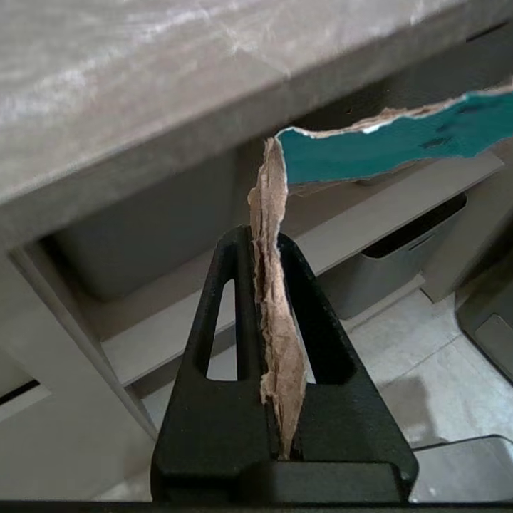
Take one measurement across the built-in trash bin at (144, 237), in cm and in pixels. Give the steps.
Physical size ≈ 23.3 cm
Opposite edges: (76, 270), (234, 194)
Size in pixels = √((234 − 76)² + (270 − 194)²) = 175 px
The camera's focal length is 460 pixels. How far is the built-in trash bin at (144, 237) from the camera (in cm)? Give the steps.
Depth = focal length × physical size / size in pixels = 460 × 23.3 / 175 = 61.2 cm
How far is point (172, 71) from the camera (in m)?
0.288
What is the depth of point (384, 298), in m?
1.125
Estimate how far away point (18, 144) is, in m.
0.258
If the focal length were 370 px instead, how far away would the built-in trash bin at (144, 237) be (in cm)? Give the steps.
Depth = focal length × physical size / size in pixels = 370 × 23.3 / 175 = 49.3 cm
